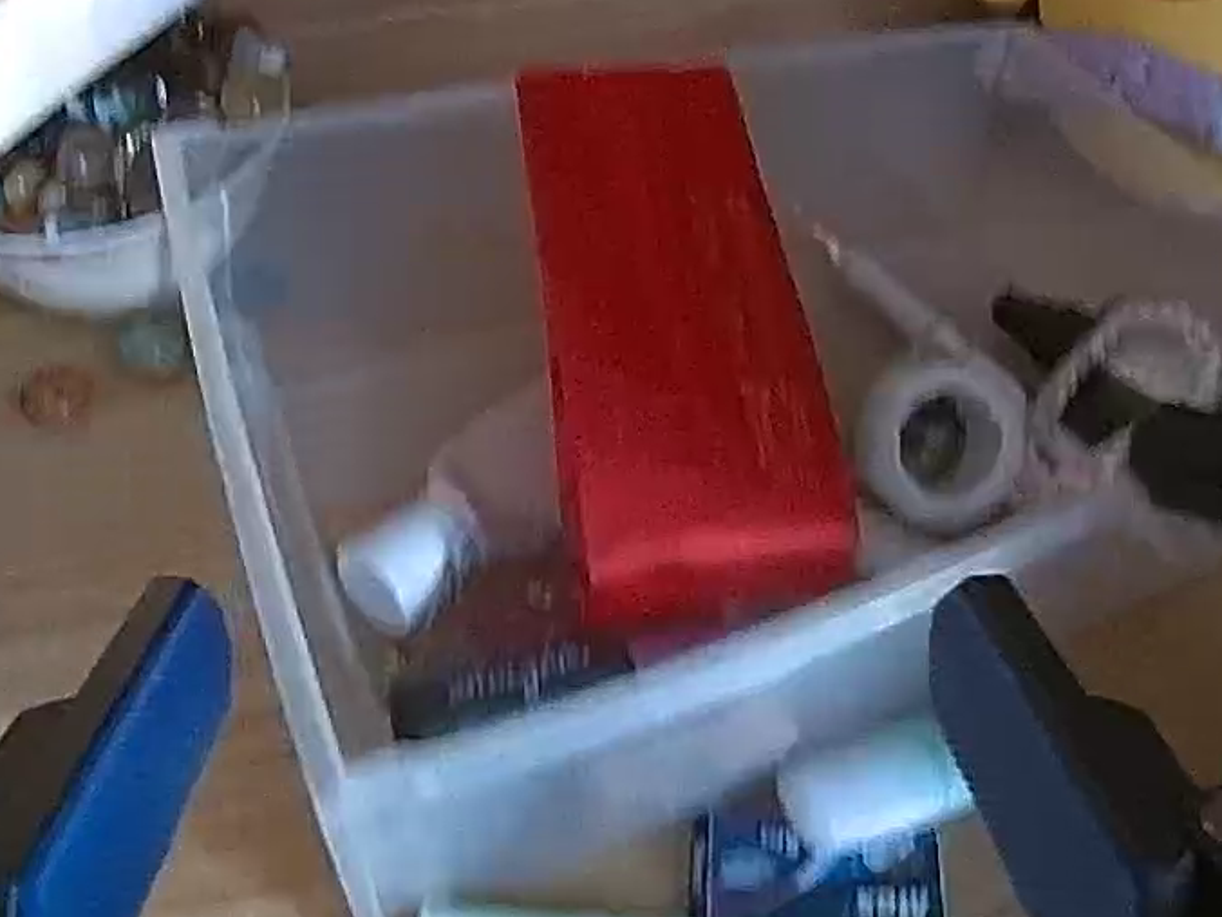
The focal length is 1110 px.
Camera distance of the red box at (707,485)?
8.2 inches
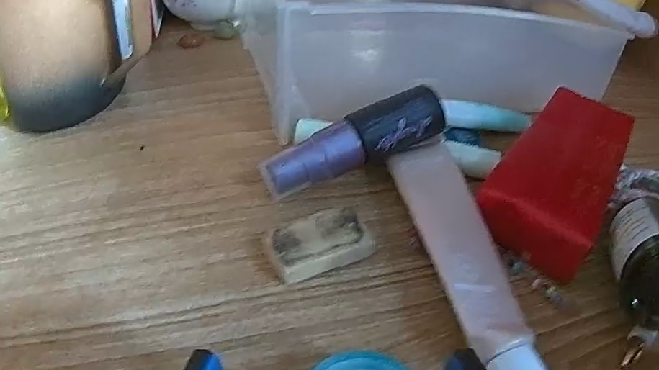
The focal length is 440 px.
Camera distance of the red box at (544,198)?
6.9 inches
